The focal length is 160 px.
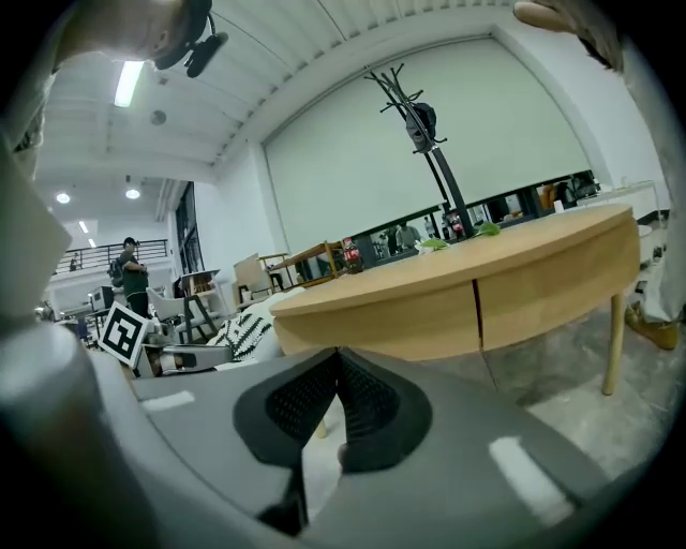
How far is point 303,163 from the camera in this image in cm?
163.8

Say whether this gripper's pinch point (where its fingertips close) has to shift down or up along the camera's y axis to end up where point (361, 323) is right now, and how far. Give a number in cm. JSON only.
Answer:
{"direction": "down", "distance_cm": 3.6}

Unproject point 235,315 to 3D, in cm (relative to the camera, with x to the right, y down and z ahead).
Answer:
(-153.0, 71.3, 212.5)

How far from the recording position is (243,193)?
1.885 meters

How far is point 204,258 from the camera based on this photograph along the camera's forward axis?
269.4 cm

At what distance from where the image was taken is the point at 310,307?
0.267m

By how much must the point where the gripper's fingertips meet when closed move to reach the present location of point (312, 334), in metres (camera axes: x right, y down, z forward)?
(-0.045, 0.078, 0.199)

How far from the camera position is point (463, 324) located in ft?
0.601

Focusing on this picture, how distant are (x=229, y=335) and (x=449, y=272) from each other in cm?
98.1

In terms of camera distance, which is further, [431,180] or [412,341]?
[431,180]

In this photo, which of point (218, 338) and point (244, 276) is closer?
point (218, 338)

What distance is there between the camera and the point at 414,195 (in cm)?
120.5

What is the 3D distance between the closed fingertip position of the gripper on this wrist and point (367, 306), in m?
0.143

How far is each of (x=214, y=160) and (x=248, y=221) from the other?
1.513 m

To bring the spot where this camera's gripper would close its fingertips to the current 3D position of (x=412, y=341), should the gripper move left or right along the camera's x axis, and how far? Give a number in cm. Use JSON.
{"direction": "right", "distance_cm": 11.8}

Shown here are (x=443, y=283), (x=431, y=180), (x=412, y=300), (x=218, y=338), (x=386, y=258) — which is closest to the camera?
(x=443, y=283)

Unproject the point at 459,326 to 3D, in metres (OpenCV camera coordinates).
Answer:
(0.166, 0.081, 0.186)

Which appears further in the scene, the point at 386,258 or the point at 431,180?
the point at 386,258

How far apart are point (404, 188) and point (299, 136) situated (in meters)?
1.417

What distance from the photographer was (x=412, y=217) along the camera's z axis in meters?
1.282

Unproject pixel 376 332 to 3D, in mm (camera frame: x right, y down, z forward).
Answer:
(61, 103, 244)

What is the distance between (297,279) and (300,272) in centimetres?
29.6

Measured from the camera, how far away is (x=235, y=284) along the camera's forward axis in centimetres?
217.8

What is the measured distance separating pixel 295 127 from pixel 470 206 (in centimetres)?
211.5

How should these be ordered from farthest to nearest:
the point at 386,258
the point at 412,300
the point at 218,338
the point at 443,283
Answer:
the point at 386,258, the point at 218,338, the point at 412,300, the point at 443,283

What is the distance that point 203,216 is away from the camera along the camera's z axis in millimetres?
2561

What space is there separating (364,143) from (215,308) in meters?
2.982
